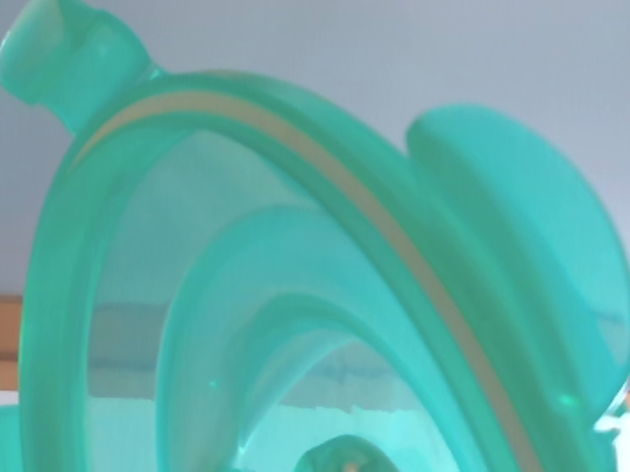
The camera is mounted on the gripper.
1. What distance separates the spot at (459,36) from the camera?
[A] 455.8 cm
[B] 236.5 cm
B
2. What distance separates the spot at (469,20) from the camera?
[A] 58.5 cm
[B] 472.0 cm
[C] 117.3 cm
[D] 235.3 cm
D
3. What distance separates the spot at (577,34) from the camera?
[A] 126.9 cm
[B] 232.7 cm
B
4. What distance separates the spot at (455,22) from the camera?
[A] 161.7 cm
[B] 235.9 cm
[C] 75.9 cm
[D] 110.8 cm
B
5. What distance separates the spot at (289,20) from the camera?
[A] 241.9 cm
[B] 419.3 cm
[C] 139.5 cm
A
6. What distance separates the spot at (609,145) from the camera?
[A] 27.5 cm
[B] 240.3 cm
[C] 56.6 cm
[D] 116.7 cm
B
